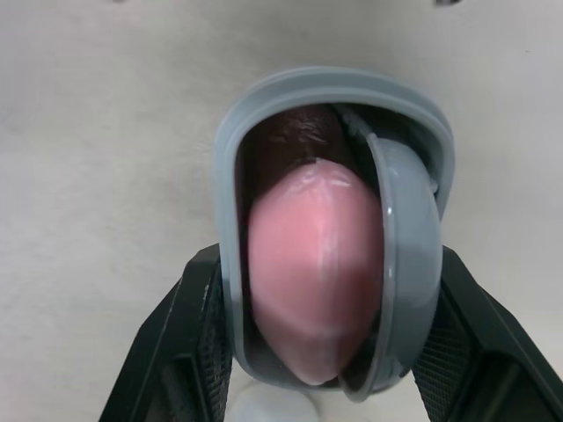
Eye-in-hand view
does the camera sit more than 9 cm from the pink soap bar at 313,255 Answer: No.
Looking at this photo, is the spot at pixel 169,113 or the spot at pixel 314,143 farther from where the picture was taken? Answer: The spot at pixel 169,113.
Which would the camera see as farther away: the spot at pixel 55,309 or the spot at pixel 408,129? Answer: The spot at pixel 55,309.
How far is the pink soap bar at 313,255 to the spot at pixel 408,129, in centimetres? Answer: Roughly 3.1 cm.
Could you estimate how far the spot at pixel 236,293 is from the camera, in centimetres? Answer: Roughly 6.8 cm.
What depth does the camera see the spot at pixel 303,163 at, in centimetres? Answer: Roughly 6.5 cm.
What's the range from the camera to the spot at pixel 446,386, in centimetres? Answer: Roughly 6.4 cm.
